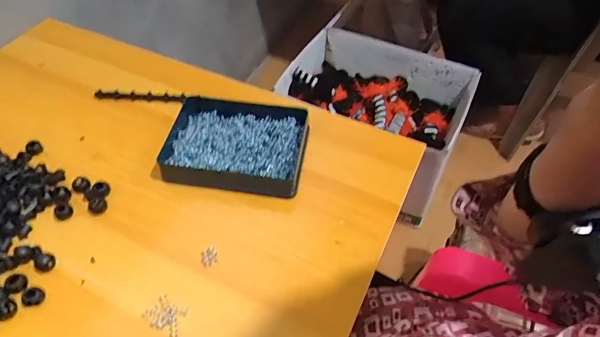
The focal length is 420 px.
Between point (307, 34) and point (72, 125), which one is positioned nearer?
point (72, 125)

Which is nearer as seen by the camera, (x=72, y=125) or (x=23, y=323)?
(x=23, y=323)

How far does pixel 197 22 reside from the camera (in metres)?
1.088

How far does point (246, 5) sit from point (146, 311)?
3.113 ft

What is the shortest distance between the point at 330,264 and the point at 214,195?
0.140 meters

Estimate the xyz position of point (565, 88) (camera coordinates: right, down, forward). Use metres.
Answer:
(0.611, -0.184, 0.965)

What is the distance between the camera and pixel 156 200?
1.443 feet

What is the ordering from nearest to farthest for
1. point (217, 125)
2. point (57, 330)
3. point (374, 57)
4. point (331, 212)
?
1. point (57, 330)
2. point (331, 212)
3. point (217, 125)
4. point (374, 57)

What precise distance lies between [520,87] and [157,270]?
98.7cm

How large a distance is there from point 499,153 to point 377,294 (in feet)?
2.850

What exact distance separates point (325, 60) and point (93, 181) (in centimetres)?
73.3

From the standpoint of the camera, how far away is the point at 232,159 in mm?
459

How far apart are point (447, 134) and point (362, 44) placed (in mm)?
296

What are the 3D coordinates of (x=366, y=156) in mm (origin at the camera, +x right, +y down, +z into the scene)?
(77, -14, 481)

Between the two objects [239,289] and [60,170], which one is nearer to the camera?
[239,289]

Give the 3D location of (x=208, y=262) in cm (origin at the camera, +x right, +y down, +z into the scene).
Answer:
(-8.5, 8.8, 39.2)

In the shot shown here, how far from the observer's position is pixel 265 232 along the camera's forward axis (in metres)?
0.414

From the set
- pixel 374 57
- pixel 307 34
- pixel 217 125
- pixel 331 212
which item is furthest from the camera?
pixel 307 34

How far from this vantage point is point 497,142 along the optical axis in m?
1.165

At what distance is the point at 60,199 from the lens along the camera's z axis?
16.86 inches

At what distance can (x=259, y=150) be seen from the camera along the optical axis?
1.546 feet

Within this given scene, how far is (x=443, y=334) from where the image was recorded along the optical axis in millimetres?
368

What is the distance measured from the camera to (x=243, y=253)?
0.401 metres
